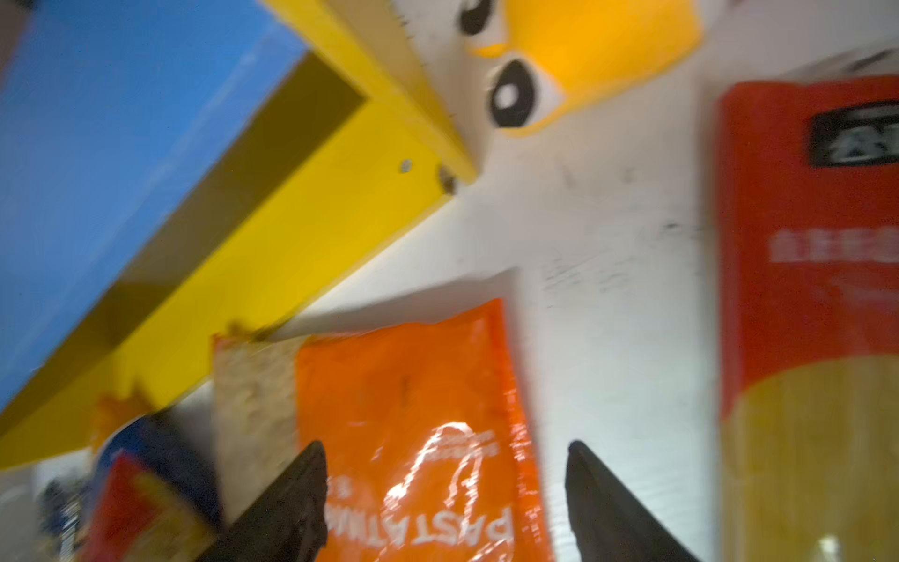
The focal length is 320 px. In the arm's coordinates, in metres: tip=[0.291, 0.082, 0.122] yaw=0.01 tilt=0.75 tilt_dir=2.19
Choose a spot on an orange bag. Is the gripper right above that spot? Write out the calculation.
Orange bag: at (410, 406)
Going straight down, the gripper lands at: (519, 394)
Error right in the picture ≈ -0.059 m
Error up in the picture ≈ -0.008 m
Picture right, in the arm's axes = (cos(yaw), sin(yaw)) = (cos(0.01), sin(0.01)) = (1.000, 0.010)
Picture up, in the arm's axes = (-sin(yaw), cos(yaw)) = (-0.010, 1.000)
Move = error right * picture right + error up * picture up = -0.059 * (1.000, 0.010) + (-0.008) * (-0.010, 1.000) = (-0.059, -0.009) m
New position = tip + move = (0.291, 0.082) + (-0.059, -0.009) = (0.232, 0.073) m
Length of the move = sqrt((-0.059)^2 + (-0.009)^2) = 0.060 m
Lined up (within 0.02 m)? 0.060 >= 0.02, so no
